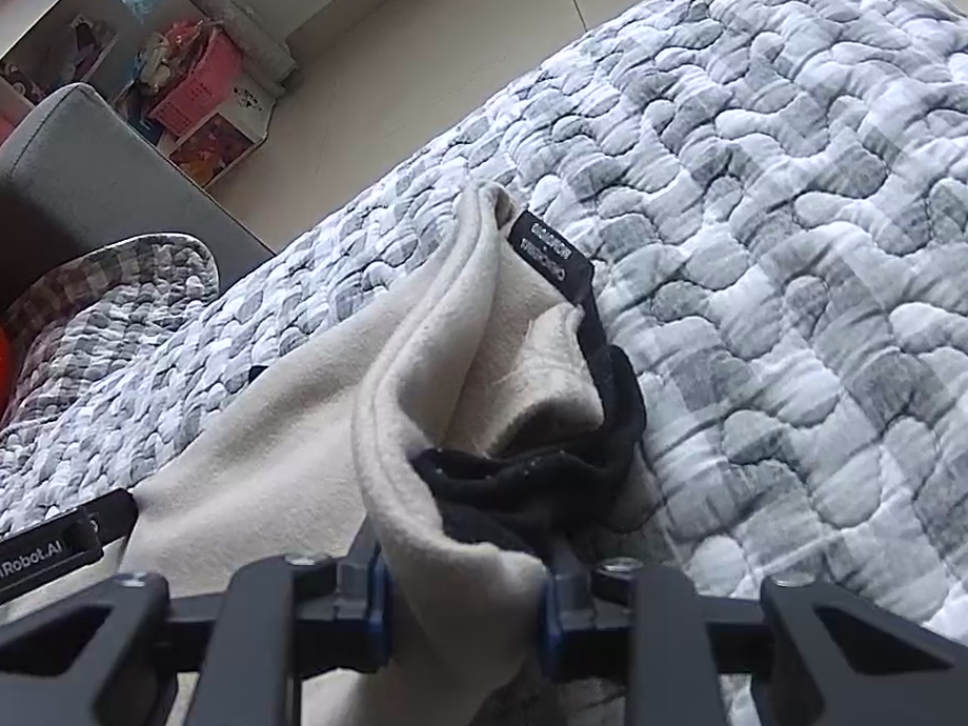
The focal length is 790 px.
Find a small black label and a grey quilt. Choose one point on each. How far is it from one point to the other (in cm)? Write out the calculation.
Small black label: pixel (533, 240), depth ≈ 19.6 cm
Grey quilt: pixel (961, 348), depth ≈ 14.1 cm
Difference in the image plane ≈ 9.1 cm
Depth difference = 19.6 - 14.1 = 5.5 cm
Straight-line distance = √(difference in the image plane² + depth difference²) = √(9.1² + 5.5²) = 10.6 cm
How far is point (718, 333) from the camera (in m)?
0.187
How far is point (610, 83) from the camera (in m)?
0.279
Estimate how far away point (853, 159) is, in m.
0.188
